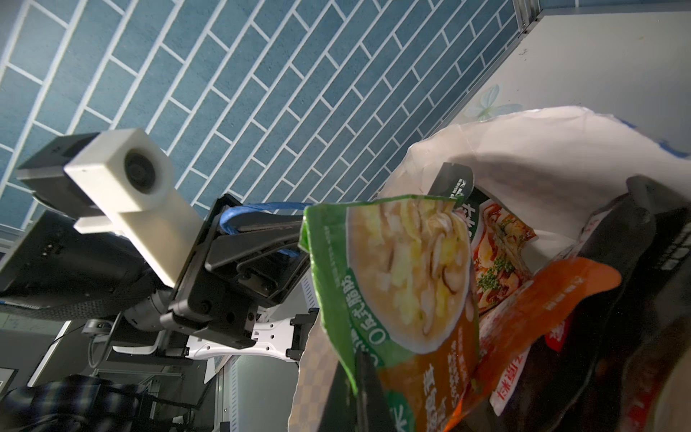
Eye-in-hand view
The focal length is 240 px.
How far off is the spot at [366, 187] from whoever took this picture (centimetres)?
68.8cm
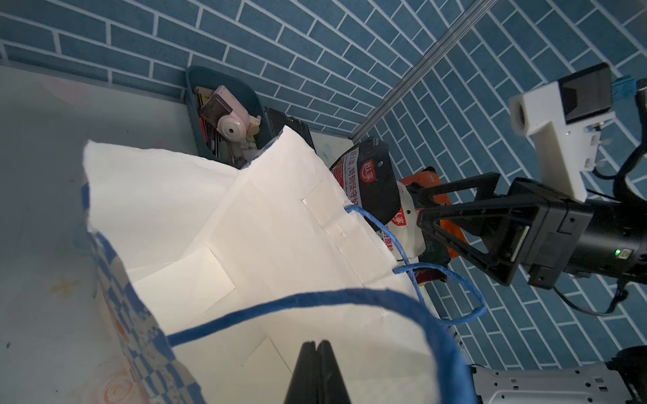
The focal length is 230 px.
How far off is the spot at [168, 194] from whoever took this picture (centimetres)?
15.0cm
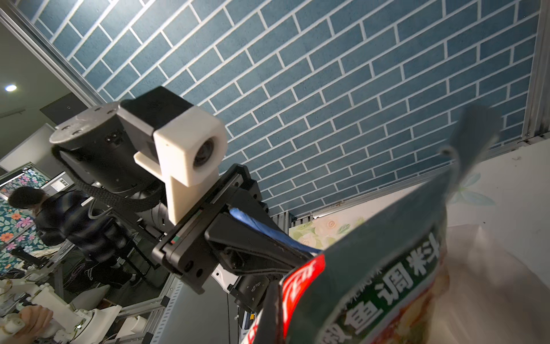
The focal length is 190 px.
How far off is the spot at [219, 232] from whoever took this picture (centimetres)?
13.4cm
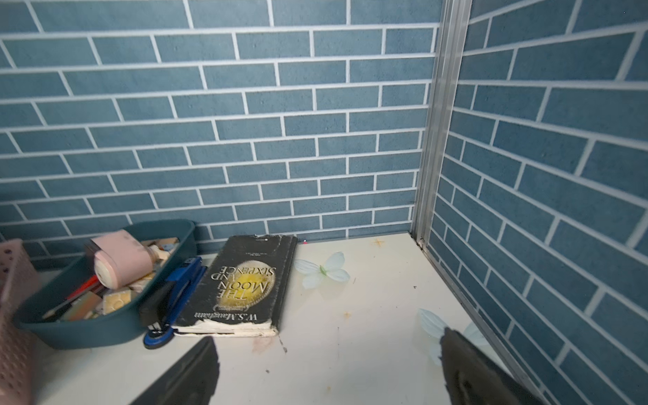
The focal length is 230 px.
How far off is the spot at [318, 12] from whoever took this picture (centimetres)?
38.7cm
